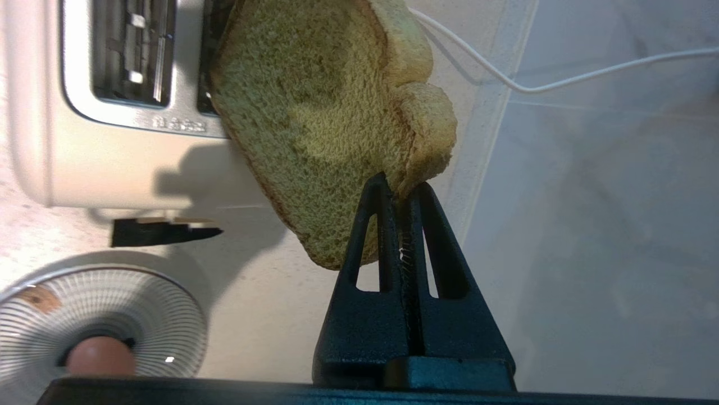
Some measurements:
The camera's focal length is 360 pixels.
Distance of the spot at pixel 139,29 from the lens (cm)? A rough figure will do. Roughly 16 cm.
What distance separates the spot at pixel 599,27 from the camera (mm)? Roughly 448 mm.
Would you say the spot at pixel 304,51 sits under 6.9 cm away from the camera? No.
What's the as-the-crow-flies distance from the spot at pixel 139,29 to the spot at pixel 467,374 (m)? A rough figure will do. Roughly 0.18 m.
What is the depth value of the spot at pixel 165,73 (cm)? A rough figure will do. Roughly 17 cm.
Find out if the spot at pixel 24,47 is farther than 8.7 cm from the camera Yes.
